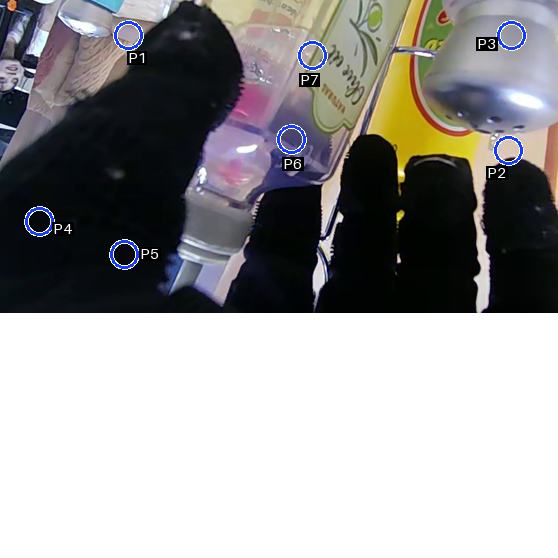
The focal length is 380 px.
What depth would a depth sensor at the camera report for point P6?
It's about 10.1 centimetres away.

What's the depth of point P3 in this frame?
The camera is 8.3 centimetres from point P3.

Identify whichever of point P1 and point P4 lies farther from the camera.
Point P1 lies farther out.

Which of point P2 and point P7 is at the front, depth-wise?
Point P7 is nearer.

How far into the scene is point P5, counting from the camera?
Its depth is about 5.7 centimetres.

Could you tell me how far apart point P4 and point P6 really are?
About 5.9 centimetres.

